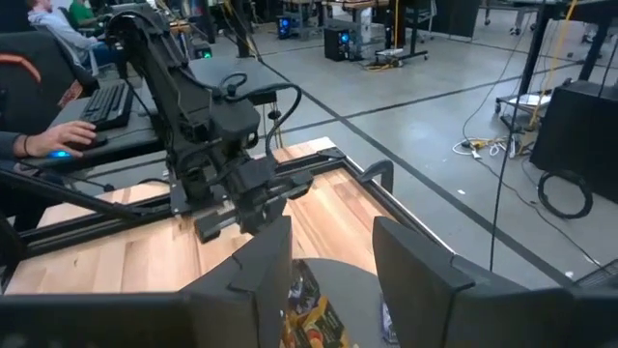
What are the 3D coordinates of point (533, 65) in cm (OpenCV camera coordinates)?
(197.1, -95.8, 267.9)

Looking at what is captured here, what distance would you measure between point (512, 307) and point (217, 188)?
2.391 ft

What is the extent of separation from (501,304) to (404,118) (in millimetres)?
3268

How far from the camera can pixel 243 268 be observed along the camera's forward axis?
0.220ft

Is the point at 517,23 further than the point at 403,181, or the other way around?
the point at 517,23

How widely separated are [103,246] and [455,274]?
734mm

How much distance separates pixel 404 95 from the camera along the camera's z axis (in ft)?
11.99

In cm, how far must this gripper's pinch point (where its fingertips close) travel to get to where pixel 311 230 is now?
53.2

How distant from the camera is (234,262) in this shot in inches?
2.75

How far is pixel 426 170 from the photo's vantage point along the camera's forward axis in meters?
2.30

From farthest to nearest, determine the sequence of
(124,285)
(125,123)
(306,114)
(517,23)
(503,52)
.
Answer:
(517,23) → (503,52) → (306,114) → (125,123) → (124,285)

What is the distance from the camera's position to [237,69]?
1200mm

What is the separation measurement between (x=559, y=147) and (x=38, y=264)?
2614mm

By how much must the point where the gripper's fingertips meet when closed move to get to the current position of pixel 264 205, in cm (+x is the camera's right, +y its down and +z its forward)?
(-7.0, 2.3, 33.3)

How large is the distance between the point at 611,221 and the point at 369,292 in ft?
6.64

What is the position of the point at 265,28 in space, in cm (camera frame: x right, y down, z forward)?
(-94.0, -339.4, 717.6)

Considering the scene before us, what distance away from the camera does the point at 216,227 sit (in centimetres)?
42.1

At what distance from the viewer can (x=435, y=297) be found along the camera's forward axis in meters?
0.07

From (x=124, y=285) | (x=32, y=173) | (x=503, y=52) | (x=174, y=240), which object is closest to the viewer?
(x=124, y=285)

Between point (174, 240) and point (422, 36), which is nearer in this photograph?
point (174, 240)

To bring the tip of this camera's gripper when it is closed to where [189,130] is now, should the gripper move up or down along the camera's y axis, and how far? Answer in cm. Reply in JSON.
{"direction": "up", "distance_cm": 8.7}

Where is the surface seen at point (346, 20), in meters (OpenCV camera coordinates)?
(0.717, -2.758, 5.537)

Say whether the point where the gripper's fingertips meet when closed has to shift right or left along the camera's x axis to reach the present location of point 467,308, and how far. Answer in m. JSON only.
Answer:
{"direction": "right", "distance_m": 0.019}

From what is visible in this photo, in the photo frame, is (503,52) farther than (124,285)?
Yes

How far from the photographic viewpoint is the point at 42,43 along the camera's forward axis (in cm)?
178.8

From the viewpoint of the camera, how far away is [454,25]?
5666 mm
